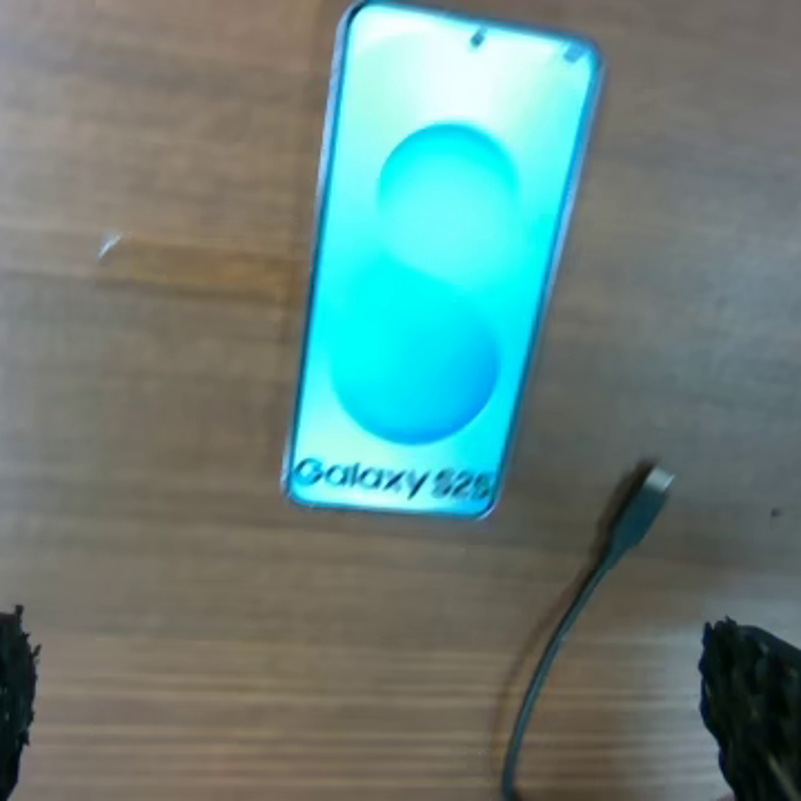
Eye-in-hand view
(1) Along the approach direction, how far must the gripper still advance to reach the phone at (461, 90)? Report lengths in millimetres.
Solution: 138 millimeters
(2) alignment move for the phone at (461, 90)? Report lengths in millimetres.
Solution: 22 millimeters to the right / 63 millimeters up
